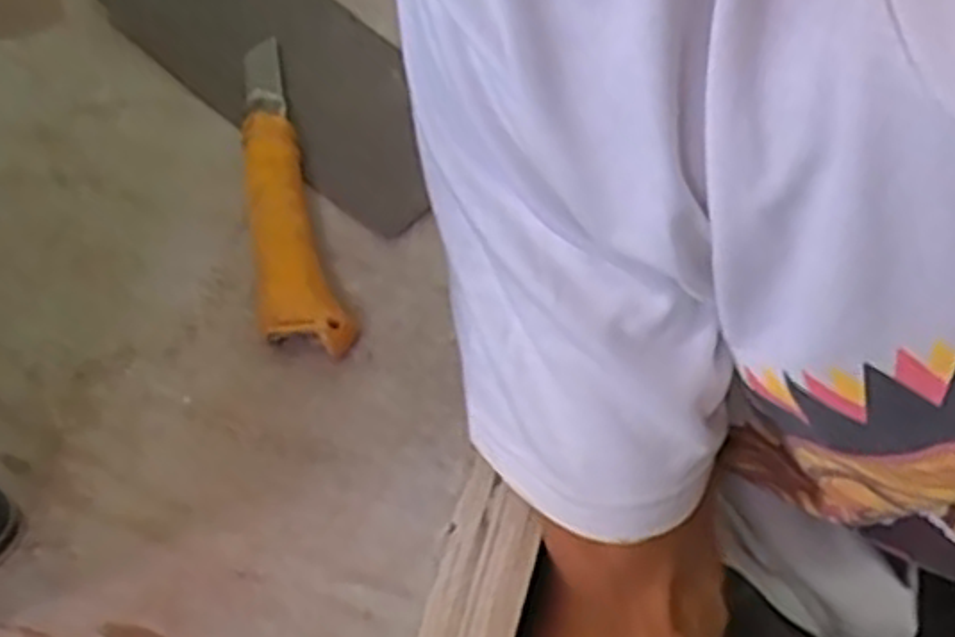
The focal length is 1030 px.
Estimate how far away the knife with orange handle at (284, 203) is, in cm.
49.5
